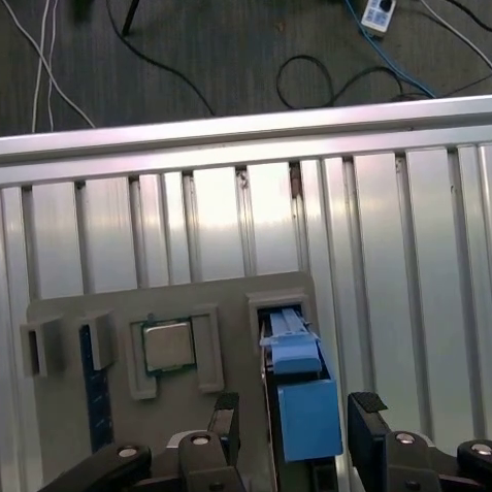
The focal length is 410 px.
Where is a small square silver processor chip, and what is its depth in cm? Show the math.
Position in the image: (166, 346)
Endpoints: (145, 349), (192, 344)
Size in the image = sqrt((192 - 145)^2 + (349 - 344)^2) = 47 px
Real size ≈ 3.2 cm
Distance from the camera = focal length * real size / size in the image = 410 * 3.2 / 47 = 27.9 cm
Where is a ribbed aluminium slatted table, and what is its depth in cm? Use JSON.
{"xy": [436, 268], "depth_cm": 30.7}
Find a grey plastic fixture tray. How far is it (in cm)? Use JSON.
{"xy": [235, 346], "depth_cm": 29.1}
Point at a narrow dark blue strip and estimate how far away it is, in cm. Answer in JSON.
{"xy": [97, 387], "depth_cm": 27.7}
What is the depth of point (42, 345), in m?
0.269
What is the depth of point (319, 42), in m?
1.160
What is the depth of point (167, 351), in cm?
28.2
